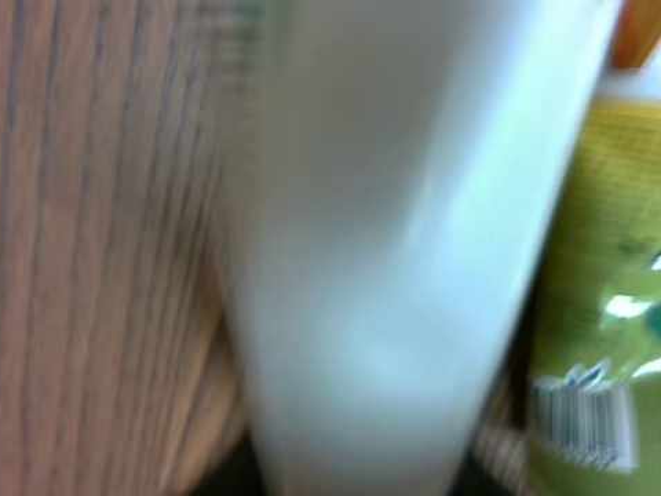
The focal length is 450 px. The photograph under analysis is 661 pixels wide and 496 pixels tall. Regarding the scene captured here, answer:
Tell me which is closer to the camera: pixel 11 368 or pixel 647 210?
pixel 647 210

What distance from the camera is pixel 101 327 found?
0.144 meters

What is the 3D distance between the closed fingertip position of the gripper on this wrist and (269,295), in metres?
0.051

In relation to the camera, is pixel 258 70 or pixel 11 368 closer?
pixel 258 70

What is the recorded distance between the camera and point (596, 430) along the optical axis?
10.6cm

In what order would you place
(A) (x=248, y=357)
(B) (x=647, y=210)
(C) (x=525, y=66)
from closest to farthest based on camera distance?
1. (B) (x=647, y=210)
2. (C) (x=525, y=66)
3. (A) (x=248, y=357)

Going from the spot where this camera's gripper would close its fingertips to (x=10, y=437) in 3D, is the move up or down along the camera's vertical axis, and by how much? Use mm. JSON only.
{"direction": "down", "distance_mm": 30}

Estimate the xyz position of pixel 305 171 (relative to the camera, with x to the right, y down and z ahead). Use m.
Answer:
(-0.007, -0.022, 0.128)

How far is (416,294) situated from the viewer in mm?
135

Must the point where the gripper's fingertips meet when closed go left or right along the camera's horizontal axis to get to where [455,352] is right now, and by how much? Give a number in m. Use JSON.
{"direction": "right", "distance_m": 0.036}

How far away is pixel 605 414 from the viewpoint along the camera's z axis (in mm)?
106

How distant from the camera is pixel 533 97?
0.122 m

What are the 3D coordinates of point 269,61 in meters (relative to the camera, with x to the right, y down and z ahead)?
(-0.017, -0.052, 0.124)

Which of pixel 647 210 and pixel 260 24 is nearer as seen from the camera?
pixel 647 210

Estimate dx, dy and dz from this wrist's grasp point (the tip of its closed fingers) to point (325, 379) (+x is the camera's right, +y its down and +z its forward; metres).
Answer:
(-0.005, 0.004, 0.035)

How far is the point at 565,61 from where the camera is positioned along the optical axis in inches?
4.69

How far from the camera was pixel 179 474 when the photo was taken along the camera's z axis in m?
0.155

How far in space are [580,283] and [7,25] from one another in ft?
0.550

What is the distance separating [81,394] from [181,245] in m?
0.062

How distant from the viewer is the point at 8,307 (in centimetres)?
14.5

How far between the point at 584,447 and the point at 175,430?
4.85 inches

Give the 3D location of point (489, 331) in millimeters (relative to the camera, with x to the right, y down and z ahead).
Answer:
(50, 26, 139)

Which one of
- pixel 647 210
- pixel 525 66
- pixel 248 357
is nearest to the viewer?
pixel 647 210

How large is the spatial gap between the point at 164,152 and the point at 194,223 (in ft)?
0.073

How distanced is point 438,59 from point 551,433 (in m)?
0.105

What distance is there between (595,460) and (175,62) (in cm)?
15.1

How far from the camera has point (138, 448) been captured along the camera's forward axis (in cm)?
15.3
